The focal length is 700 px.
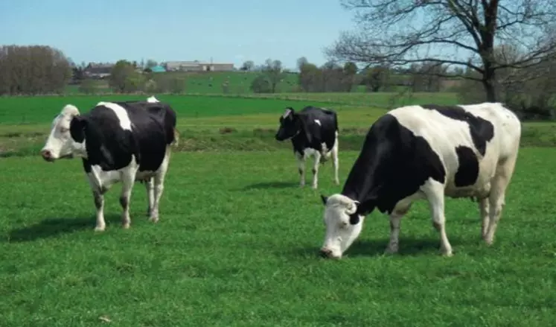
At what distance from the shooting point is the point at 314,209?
1563 cm

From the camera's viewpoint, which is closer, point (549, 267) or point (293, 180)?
point (549, 267)

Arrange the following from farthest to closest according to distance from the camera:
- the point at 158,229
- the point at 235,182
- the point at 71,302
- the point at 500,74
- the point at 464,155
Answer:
the point at 500,74 → the point at 235,182 → the point at 158,229 → the point at 464,155 → the point at 71,302

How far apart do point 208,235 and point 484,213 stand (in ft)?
15.9

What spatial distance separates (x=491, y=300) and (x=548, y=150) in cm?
3155

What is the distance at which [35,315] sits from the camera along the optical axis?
777cm

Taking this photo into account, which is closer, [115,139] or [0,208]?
[115,139]

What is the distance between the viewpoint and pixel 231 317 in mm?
7520

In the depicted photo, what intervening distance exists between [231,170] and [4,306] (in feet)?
59.7

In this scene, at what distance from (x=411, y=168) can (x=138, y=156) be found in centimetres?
592

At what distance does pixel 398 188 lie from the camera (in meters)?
10.5

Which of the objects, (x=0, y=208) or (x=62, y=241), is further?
(x=0, y=208)

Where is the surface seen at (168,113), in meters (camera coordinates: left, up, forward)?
(2.47, 1.13, 15.76)

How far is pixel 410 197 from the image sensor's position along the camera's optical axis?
1062 centimetres

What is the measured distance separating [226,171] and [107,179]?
12.6 m

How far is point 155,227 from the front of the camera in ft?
44.3

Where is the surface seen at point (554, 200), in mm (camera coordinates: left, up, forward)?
(-6603, -890, 16703)

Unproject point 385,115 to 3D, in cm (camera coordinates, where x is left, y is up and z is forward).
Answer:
(-170, 75, 1099)

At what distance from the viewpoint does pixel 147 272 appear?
32.0ft

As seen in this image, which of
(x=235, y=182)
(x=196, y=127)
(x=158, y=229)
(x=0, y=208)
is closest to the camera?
(x=158, y=229)

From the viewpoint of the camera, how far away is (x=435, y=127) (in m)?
10.8

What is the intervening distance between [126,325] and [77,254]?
3.81 meters

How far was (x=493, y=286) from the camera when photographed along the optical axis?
8414mm
